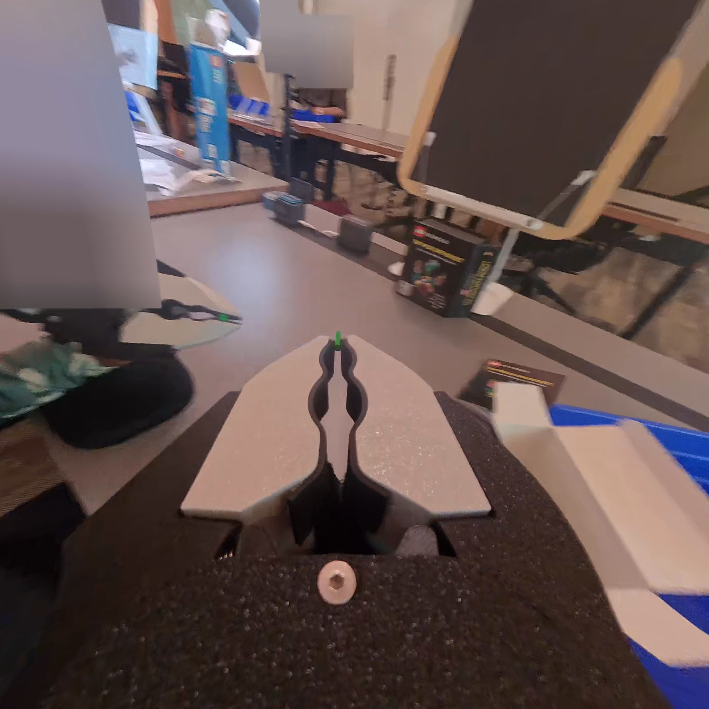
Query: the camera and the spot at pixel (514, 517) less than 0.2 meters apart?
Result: Yep.
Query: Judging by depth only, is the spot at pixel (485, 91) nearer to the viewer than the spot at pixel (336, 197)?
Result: Yep.
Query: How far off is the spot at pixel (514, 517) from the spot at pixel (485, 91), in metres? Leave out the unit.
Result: 0.670
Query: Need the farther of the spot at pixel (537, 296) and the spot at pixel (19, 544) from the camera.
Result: spot at pixel (537, 296)
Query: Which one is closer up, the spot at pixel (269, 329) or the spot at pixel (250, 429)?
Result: spot at pixel (250, 429)
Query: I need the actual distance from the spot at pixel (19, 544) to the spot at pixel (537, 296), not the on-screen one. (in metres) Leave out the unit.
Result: 2.666
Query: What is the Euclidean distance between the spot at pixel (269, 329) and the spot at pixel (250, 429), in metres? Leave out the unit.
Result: 0.404
